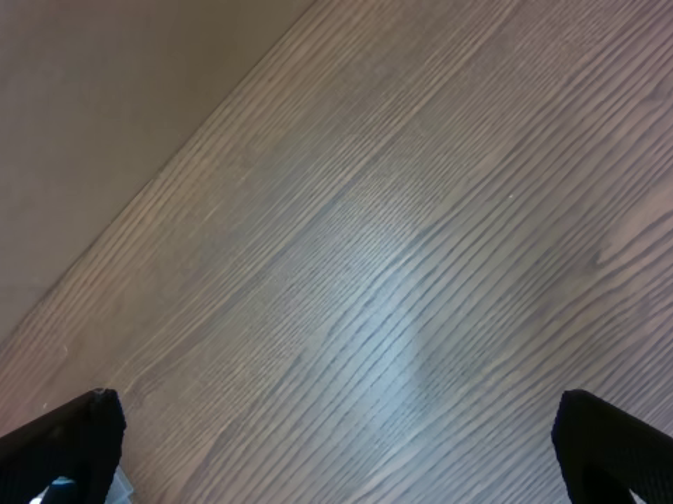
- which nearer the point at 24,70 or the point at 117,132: point at 24,70
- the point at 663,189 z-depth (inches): 15
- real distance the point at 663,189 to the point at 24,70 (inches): 20
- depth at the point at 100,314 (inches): 19
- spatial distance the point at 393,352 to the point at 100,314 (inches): 13
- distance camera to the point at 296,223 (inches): 18
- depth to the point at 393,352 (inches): 16
